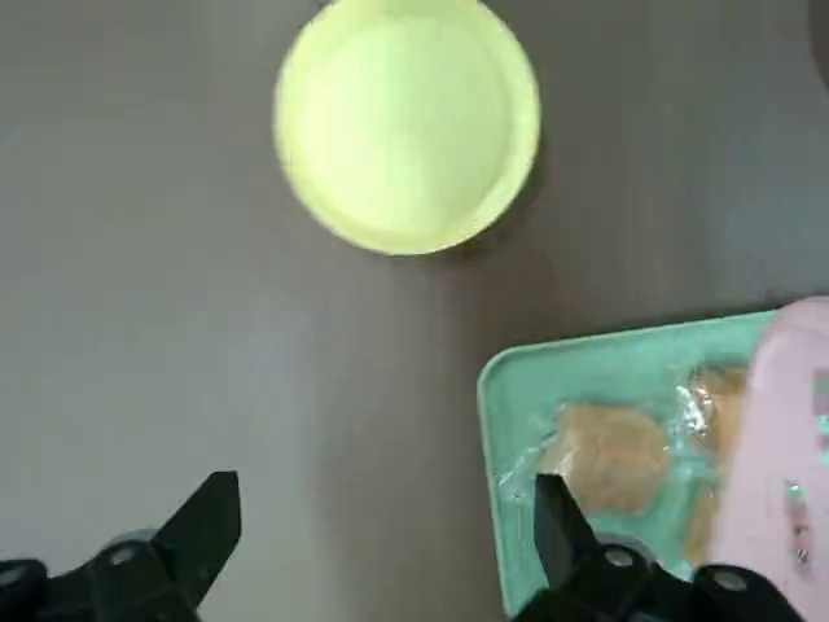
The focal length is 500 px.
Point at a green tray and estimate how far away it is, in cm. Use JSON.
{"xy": [635, 368], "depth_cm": 40.8}
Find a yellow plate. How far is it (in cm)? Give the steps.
Position in the image: (407, 109)
Edge pixels: (273, 126), (539, 126)
Size in the image = 539 − 273 = 266 px
Physical size ≈ 19.1 cm
Depth = focal length × physical size ÷ size in the image = 500 × 19.1 ÷ 266 = 35.9 cm
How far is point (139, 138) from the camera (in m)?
0.372
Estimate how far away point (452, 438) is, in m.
0.419
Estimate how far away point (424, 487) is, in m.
0.427
